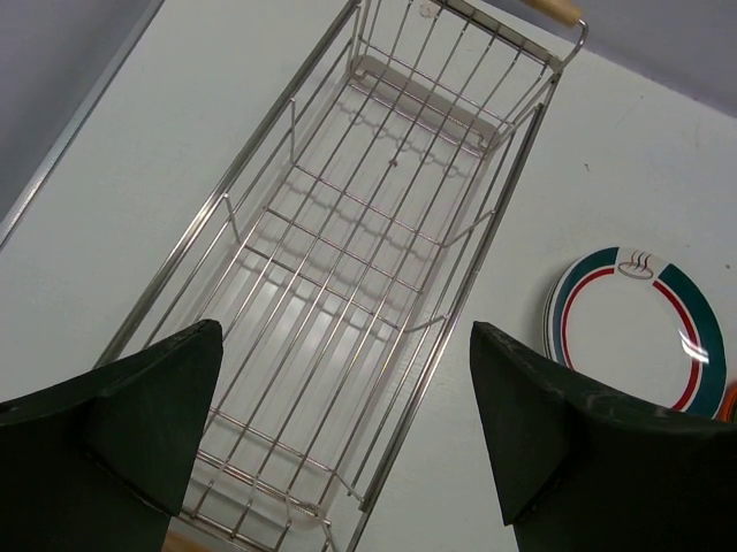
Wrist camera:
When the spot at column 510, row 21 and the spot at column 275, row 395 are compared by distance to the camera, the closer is the spot at column 275, row 395.
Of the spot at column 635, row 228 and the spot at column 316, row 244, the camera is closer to the spot at column 316, row 244.
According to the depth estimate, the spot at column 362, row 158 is 458 mm from the camera.
